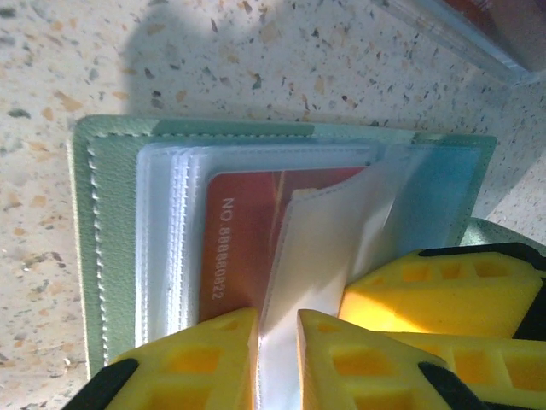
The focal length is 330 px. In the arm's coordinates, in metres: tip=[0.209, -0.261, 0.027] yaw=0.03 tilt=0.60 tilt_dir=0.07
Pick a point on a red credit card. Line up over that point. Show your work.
Red credit card: at (247, 239)
Where the gripper would land: (266, 314)
Error right in the image ≈ -0.005 m
Error up in the image ≈ 0.028 m
Image right, in the arm's axes = (cos(yaw), sin(yaw)) = (cos(0.03), sin(0.03)) = (1.000, 0.030)
Image up, in the arm's axes = (-sin(yaw), cos(yaw)) = (-0.030, 1.000)
Move = error right · image right + error up · image up = -0.005 · (1.000, 0.030) + 0.028 · (-0.030, 1.000) = (-0.006, 0.028) m
New position = tip + move = (0.209, -0.261) + (-0.006, 0.028) = (0.203, -0.233) m
Distance to move = √((-0.006)² + 0.028²) = 0.029 m
Lined up before moving (within 0.02 m)? 0.029 ≥ 0.02, so no
